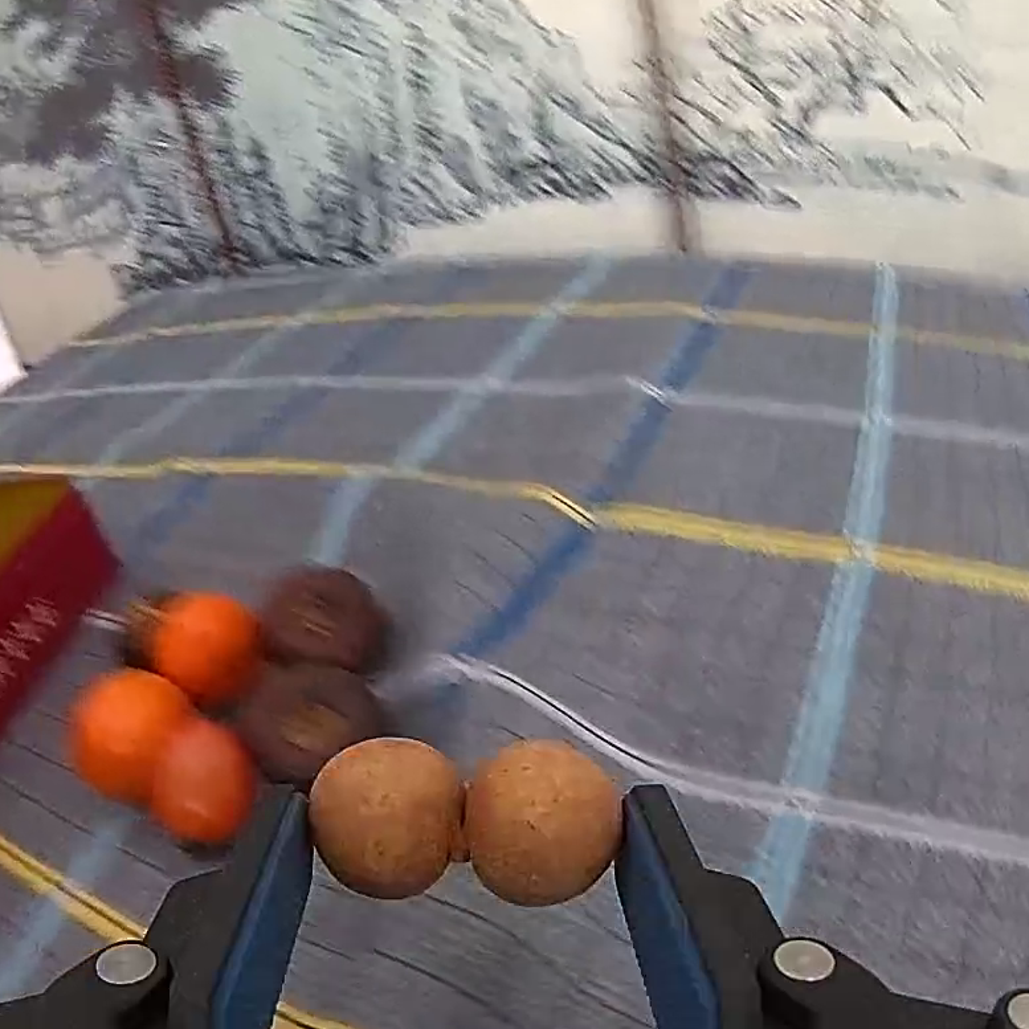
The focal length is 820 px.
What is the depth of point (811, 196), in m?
0.578
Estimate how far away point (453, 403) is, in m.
0.419
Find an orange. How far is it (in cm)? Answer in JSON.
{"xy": [123, 717], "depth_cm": 22.6}
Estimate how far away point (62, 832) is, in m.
0.240
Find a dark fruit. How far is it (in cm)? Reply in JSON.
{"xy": [301, 717], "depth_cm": 22.5}
